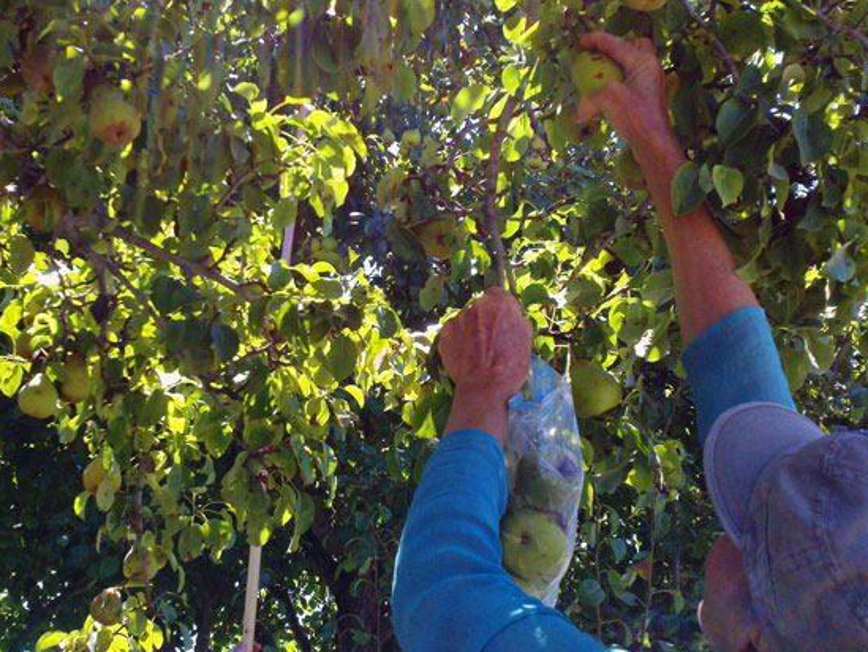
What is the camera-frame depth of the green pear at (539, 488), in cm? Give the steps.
Edges: (509, 492), (564, 492)
True span across the line of sight ≈ 8.3 cm
Apparent span = 564 - 509 = 55 px
Focal length ≈ 990 px
Distance = focal length × true span / apparent span = 990 × 8.3 / 55 = 149.4 cm
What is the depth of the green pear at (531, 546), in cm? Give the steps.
Edges: (534, 510), (534, 582)
True span across the line of sight ≈ 10.6 cm
Apparent span = 582 - 510 = 72 px
Distance = focal length × true span / apparent span = 990 × 10.6 / 72 = 145.8 cm
